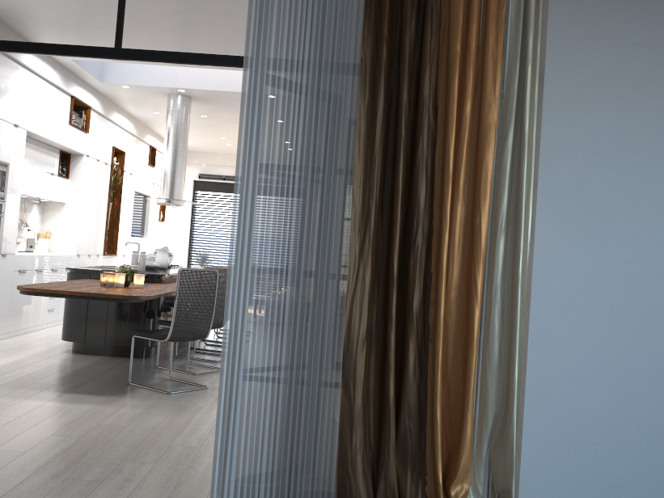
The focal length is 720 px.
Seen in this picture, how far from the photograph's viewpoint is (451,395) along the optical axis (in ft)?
10.4

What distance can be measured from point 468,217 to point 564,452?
1.14 m

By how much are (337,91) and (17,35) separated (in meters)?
1.66

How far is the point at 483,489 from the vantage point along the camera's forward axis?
3.21 m

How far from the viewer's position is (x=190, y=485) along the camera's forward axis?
142 inches

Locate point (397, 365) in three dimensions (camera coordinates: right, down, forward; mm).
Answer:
(287, 514, 3188)

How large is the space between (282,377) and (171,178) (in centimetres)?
733

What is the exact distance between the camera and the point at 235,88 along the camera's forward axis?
9684mm

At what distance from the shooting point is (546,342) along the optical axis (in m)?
3.29

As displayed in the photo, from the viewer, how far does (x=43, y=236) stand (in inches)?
394

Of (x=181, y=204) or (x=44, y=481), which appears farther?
(x=181, y=204)

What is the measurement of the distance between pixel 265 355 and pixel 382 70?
137cm

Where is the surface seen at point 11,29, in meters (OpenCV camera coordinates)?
(-1.60, -1.10, 3.50)

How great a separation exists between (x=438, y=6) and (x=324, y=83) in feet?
2.02

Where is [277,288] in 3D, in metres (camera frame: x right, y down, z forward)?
(-0.24, 0.18, 3.22)

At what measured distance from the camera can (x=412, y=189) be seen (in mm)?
3177

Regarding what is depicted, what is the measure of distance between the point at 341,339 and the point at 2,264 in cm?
584

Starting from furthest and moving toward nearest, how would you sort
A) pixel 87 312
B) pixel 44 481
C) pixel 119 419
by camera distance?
pixel 87 312 → pixel 119 419 → pixel 44 481

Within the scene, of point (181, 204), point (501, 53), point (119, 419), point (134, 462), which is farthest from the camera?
point (181, 204)

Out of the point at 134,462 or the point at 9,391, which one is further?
the point at 9,391

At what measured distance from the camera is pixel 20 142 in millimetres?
7961

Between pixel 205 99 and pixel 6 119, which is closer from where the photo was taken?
pixel 6 119

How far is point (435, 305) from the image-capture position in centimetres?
318
